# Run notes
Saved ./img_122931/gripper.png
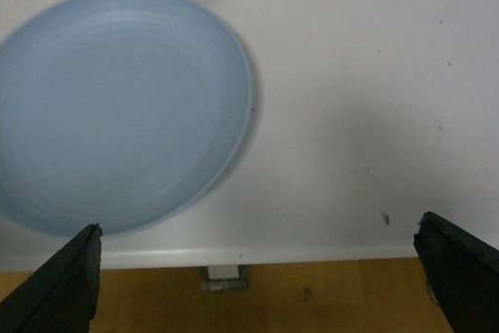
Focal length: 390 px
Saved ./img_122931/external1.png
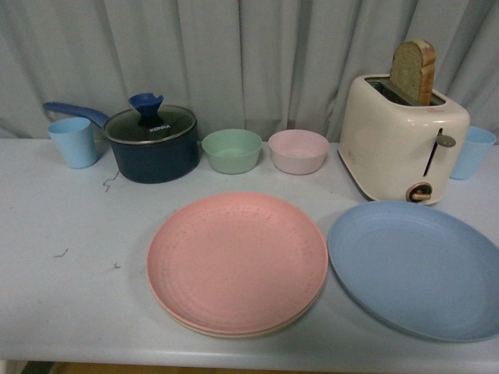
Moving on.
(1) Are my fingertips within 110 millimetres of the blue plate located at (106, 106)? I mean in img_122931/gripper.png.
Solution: No.
